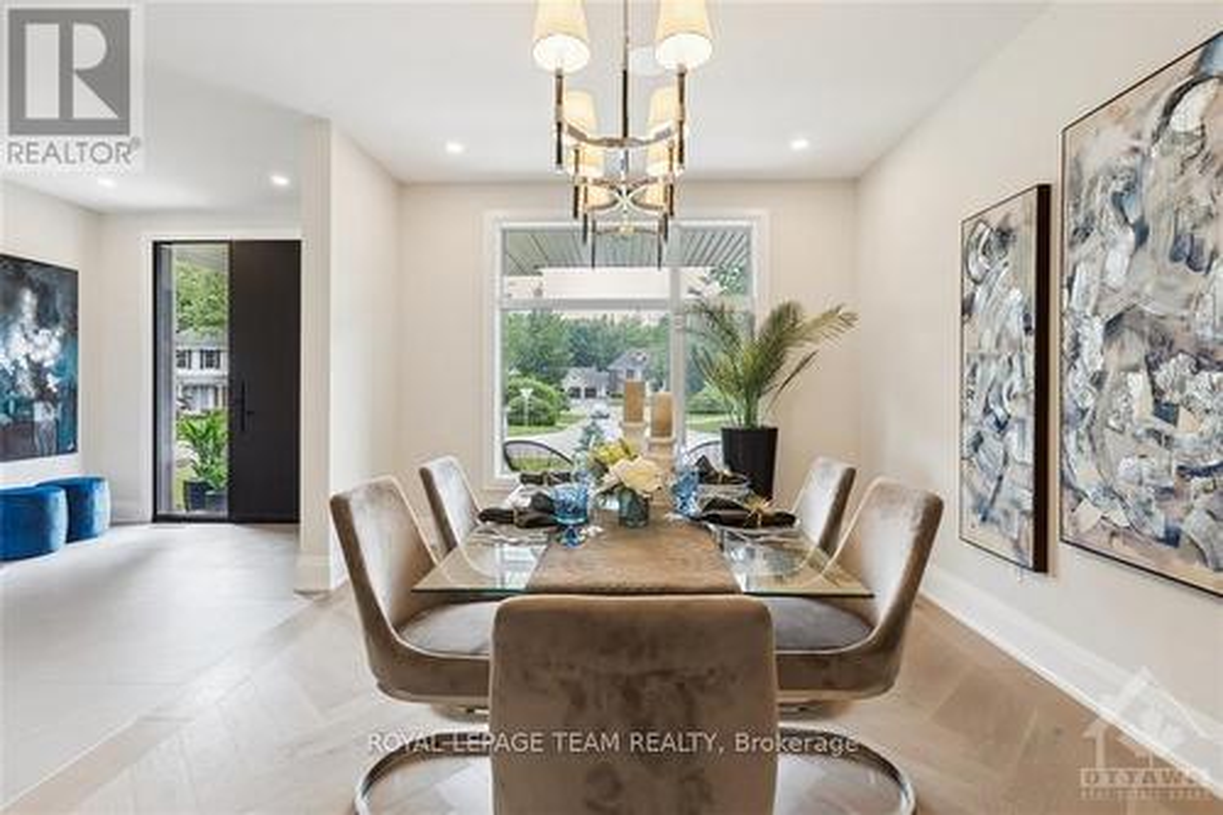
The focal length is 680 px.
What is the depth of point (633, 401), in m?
2.745
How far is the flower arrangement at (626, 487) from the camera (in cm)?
225.0
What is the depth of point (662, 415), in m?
2.748
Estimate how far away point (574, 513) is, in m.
2.142
